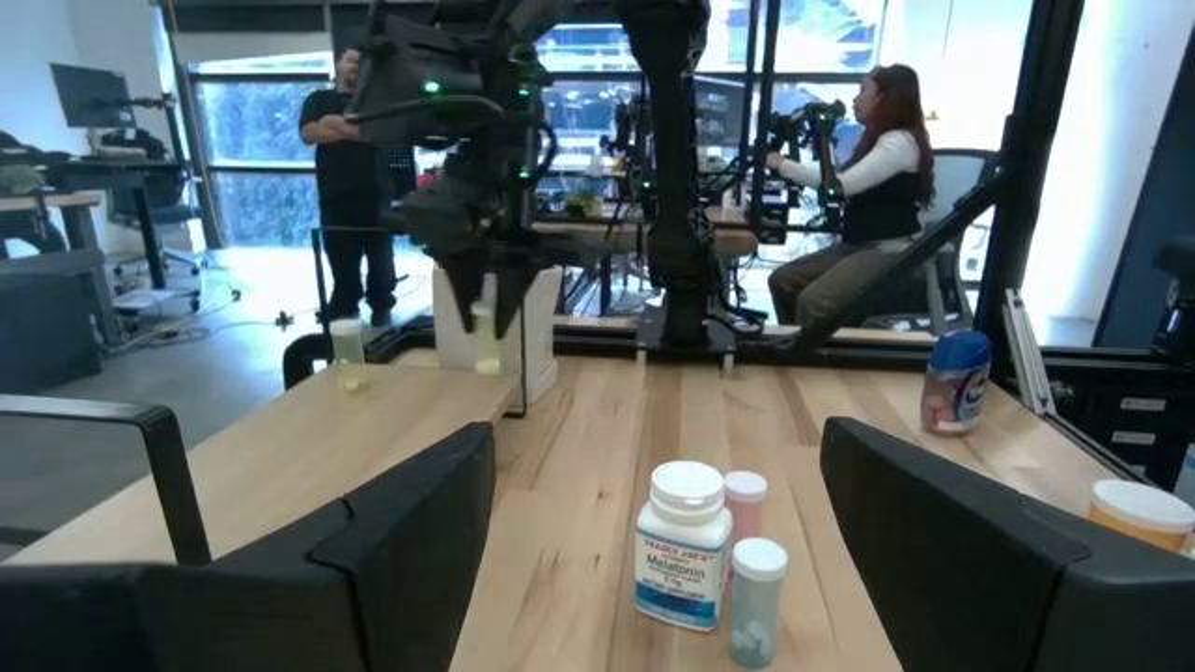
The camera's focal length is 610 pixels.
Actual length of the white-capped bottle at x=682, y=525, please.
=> 9.0 cm
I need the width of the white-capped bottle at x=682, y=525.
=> 4.9 cm
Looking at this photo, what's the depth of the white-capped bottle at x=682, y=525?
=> 31.5 cm
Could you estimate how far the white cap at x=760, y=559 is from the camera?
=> 29.6 cm
